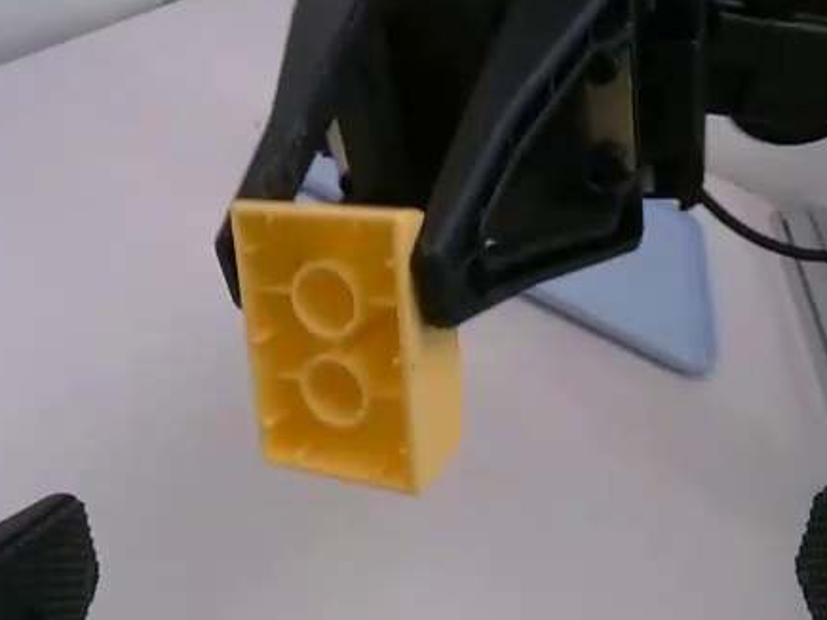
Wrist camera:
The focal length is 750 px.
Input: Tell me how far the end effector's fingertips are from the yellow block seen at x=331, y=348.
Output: 0.039 meters away.
